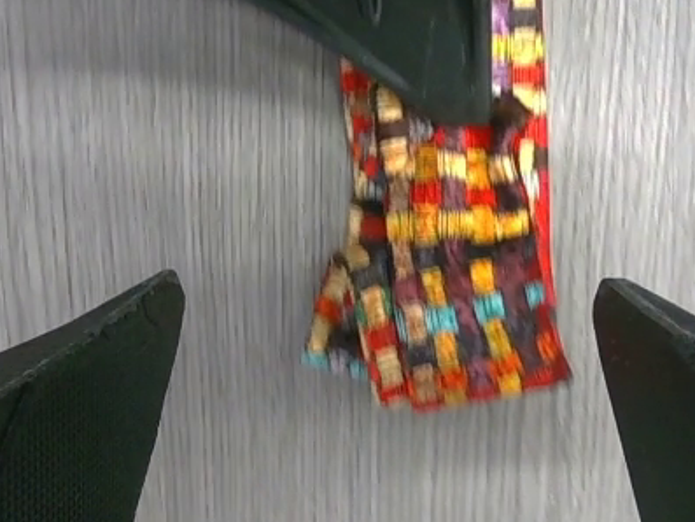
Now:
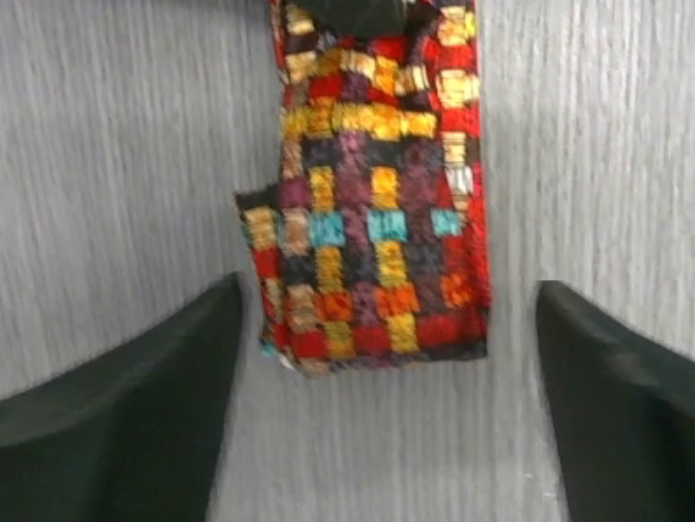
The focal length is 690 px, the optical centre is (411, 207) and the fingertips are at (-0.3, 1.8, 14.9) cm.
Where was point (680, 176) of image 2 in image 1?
out of view
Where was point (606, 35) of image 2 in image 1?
[641, 94]
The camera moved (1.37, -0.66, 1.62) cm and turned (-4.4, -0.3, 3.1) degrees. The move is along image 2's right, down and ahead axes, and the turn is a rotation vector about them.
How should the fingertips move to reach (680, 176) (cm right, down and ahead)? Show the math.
Match in image 1: out of view, so can't triangulate
Estimated depth ≈ 16.9 cm
Right of the camera = (x − centre x) × depth / focal length = (680 − 411) × 16.9 / 690 = 6.6 cm
Down from the camera = (y − centre y) × depth / focal length = (176 − 207) × 16.9 / 690 = -0.8 cm
From the fingertips = (right, down, depth) − fingertips = (6.6, -0.8, 16.9) − (-0.3, 1.8, 14.9) = (6.9, -2.6, 2.0) cm
Would the fingertips close on that exact spot? no
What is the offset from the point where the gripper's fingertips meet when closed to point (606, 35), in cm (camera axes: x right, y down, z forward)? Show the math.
Match in image 1: (641, 94)
Lens distortion: small
With the camera's turn undone = (641, 94) rotated by (4.4, 0.3, -3.1) degrees = (641, 26)
Disparity in x = 641 − 606 = 35 px
Pixels from centre = 641 − 411 = 230 px
Depth = (focal length × move right − pixels from centre × move ahead) / disparity = (690 × 1.37 − 230 × 1.62) / 35 = (945.3 − 372.6) / 35 = 572.7 / 35 = 16.4 cm
Right of the camera = (x − centre x) × depth / focal length = (606 − 411) × 16.4 / 690 = 4.6 cm
Down from the camera = (y − centre y) × depth / focal length = (35 − 207) × 16.4 / 690 = -4.1 cm
From the fingertips = (right, down, depth) − fingertips = (4.6, -4.1, 16.4) − (-0.3, 1.8, 14.9) = (4.9, -5.9, 1.5) cm
Would the fingertips close on that exact spot? no
